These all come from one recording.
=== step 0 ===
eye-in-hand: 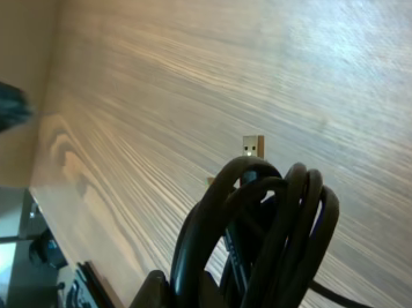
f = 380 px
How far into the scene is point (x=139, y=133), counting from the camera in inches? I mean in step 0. 20.2 inches
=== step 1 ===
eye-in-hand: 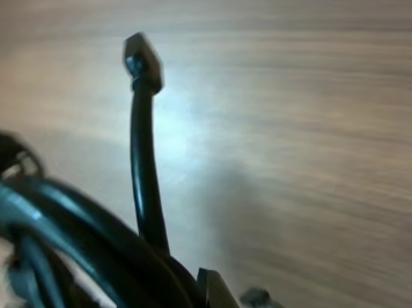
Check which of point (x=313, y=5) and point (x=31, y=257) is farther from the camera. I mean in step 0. point (x=31, y=257)
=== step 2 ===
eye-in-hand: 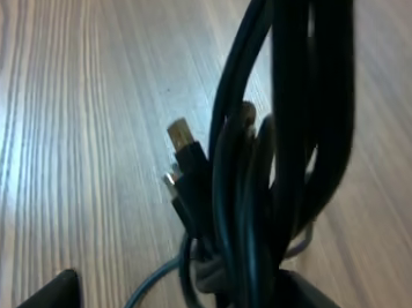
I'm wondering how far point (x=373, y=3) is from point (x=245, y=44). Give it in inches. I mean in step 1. 4.9 inches
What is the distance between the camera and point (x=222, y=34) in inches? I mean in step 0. 15.6 inches
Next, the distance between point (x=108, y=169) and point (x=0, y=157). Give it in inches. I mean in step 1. 9.5 inches
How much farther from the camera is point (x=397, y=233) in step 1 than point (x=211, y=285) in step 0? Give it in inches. 9.1 inches
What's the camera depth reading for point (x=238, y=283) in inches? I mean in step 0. 4.5 inches
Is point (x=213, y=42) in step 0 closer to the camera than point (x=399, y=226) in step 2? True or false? false
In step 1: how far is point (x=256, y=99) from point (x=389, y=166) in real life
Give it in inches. 5.4 inches
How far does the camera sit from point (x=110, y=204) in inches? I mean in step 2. 13.0 inches
